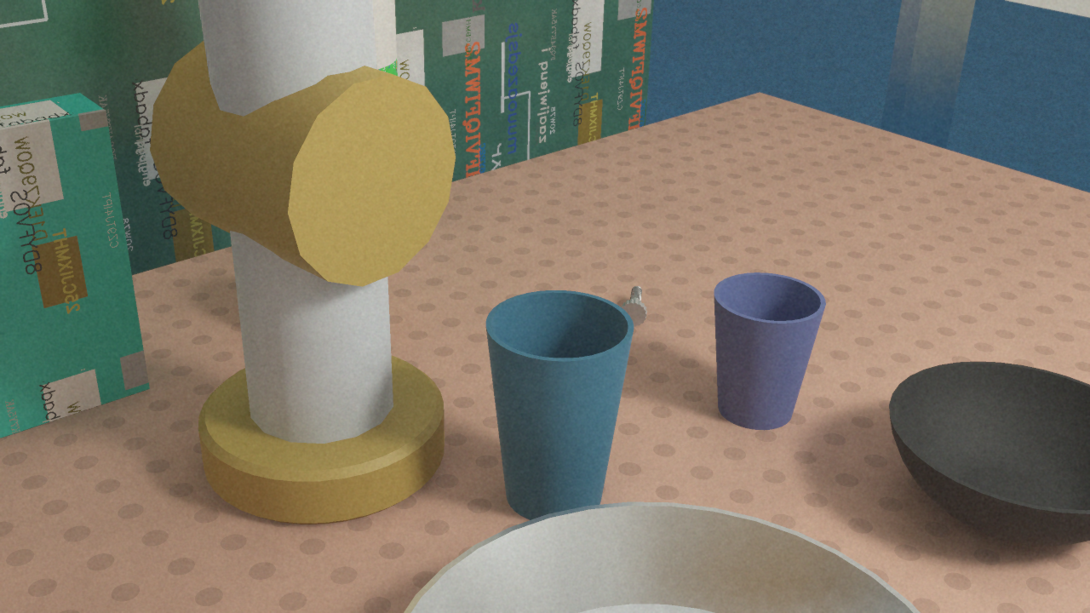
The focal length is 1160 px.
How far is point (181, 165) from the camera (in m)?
0.57
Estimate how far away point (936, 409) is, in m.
0.68
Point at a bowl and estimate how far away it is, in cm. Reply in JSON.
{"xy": [1000, 448], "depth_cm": 68.1}
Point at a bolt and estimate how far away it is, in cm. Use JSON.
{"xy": [635, 306], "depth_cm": 81.3}
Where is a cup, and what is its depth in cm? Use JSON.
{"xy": [557, 395], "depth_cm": 57.3}
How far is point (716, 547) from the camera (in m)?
0.56
